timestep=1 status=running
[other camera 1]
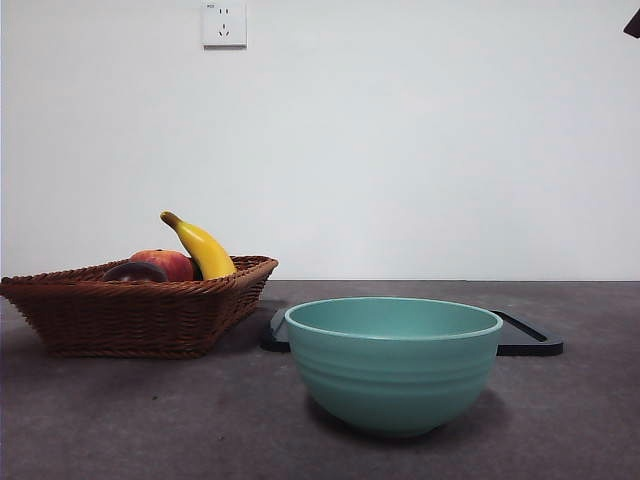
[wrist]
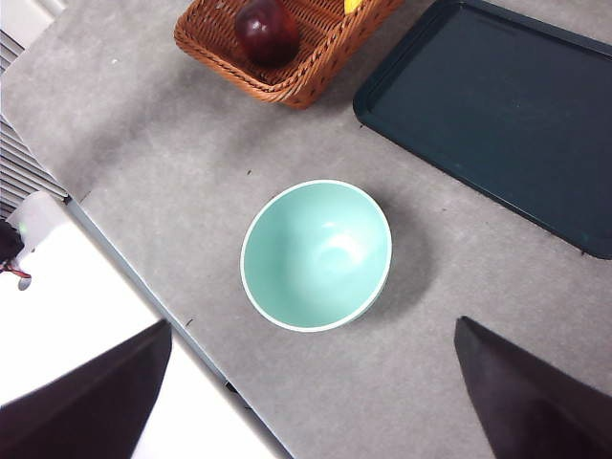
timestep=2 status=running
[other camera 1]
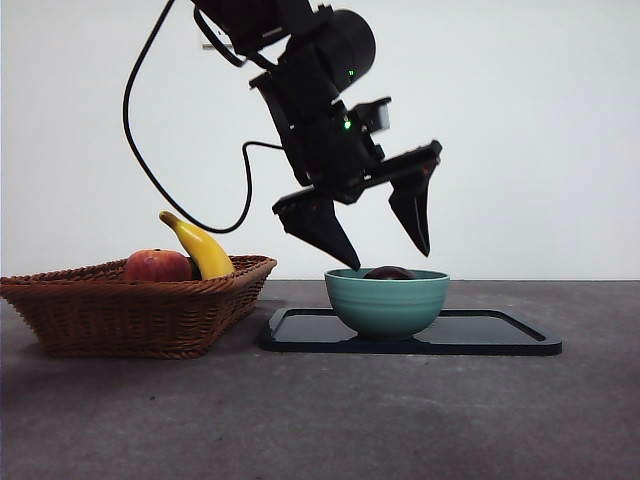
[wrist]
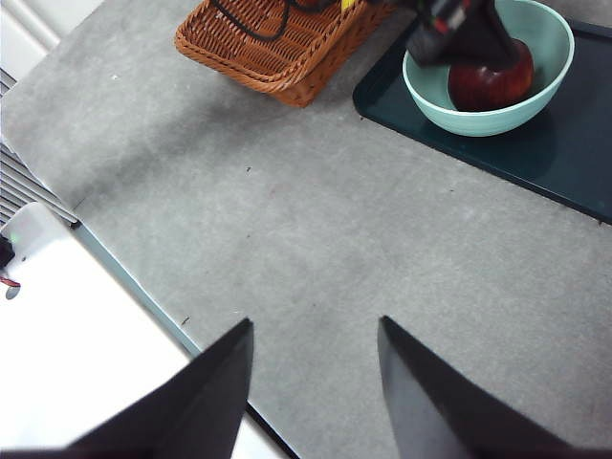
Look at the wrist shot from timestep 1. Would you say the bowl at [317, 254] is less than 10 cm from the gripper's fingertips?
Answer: nope
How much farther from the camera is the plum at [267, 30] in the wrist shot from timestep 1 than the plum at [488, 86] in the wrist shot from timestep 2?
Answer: 11.4 cm
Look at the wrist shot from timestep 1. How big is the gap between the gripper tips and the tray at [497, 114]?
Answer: 32.0 cm
